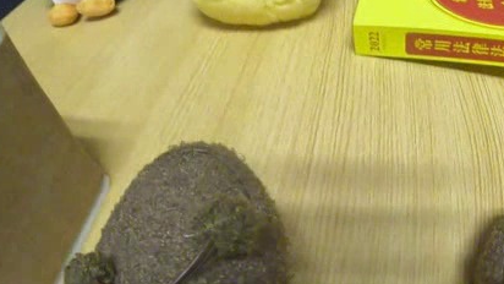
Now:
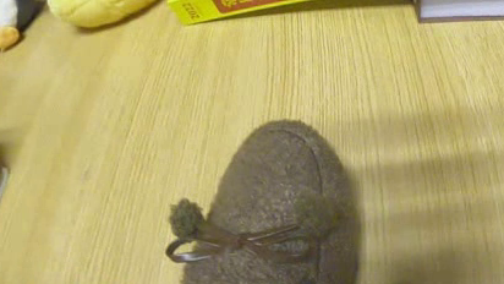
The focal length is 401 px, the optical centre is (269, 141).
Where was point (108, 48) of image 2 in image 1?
[253, 54]
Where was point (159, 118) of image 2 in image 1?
[348, 158]
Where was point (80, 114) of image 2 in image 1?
[224, 128]
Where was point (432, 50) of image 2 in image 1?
out of view
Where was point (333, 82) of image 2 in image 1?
out of view
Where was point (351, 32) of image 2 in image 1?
out of view
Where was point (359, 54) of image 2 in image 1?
out of view
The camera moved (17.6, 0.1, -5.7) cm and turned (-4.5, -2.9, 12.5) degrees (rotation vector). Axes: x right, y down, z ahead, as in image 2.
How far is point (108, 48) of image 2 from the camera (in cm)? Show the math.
Match in image 1: (253, 54)
Lens distortion: too large to triangulate
Depth ~ 45.1 cm
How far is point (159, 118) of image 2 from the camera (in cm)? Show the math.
Match in image 1: (348, 158)
Lens distortion: small
Without the rotation = (348, 158) rotated by (4.5, 2.9, -12.5) degrees = (368, 107)
Parallax in x = 368 - 159 = 209 px
Pixels from centre = 368 - 269 = 99 px
Depth = (focal length * move right - pixels from centre * move ahead) / parallax = (401 * 17.6 - 99 * (-5.7)) / 209 = (7057.6 - (-564.3)) / 209 = 7621.9 / 209 = 36.5 cm
